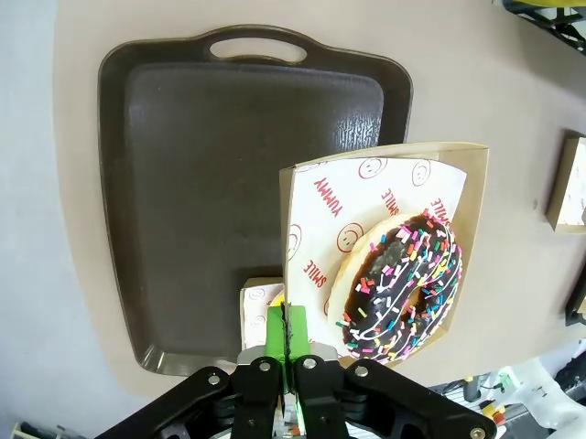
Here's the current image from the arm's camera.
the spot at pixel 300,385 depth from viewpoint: 9.4 cm
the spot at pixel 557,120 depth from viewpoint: 33.5 cm
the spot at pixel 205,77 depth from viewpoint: 27.7 cm
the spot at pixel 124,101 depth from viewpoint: 27.3 cm
